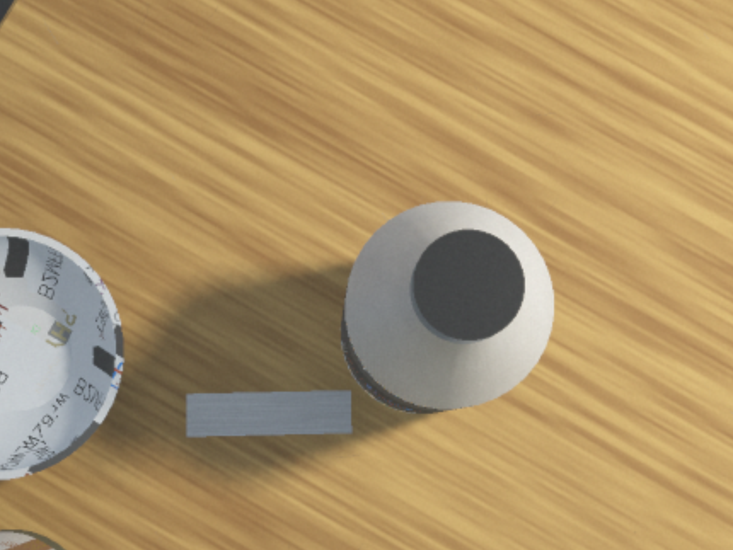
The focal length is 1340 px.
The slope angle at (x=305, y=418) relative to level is 0°.
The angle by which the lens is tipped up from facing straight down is 7°.
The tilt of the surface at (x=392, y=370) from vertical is 28°.
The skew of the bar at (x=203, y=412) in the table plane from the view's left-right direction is 1°.
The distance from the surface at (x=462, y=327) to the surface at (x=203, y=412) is 0.19 m.
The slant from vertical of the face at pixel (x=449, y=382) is 28°.
